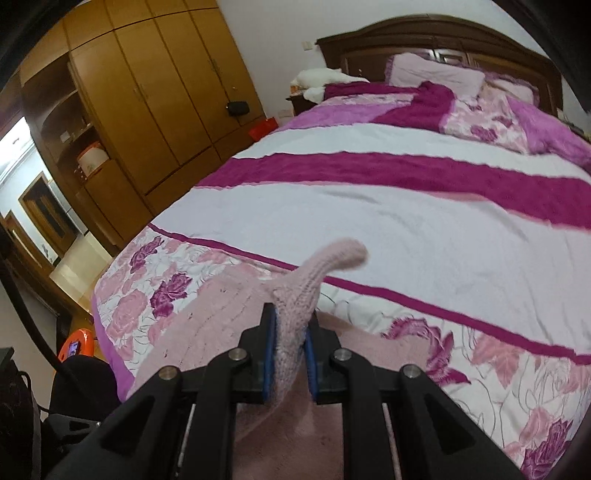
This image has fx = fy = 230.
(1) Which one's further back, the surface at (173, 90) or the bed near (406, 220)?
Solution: The surface at (173, 90).
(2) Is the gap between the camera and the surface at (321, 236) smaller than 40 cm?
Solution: Yes.
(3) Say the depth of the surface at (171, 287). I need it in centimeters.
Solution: 34.6 cm.
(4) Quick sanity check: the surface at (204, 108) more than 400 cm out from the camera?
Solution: No.
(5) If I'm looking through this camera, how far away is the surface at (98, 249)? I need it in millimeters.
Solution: 2007 mm.
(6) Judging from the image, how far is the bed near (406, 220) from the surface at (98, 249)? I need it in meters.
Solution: 2.964 m.
